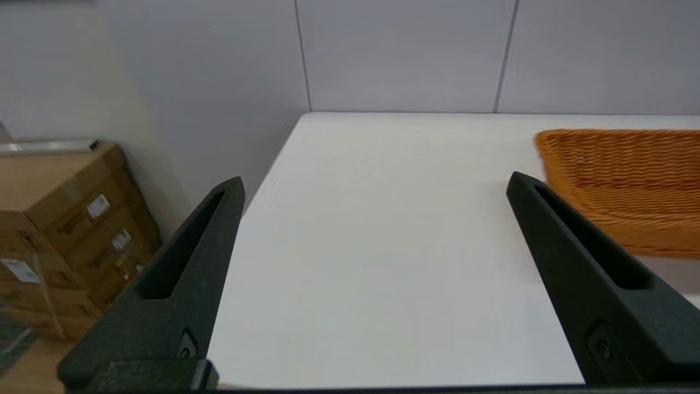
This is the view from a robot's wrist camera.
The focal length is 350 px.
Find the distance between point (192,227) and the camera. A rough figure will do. 9 centimetres
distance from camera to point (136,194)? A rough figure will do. 109 centimetres
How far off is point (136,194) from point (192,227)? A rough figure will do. 118 centimetres
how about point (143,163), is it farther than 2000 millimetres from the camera No
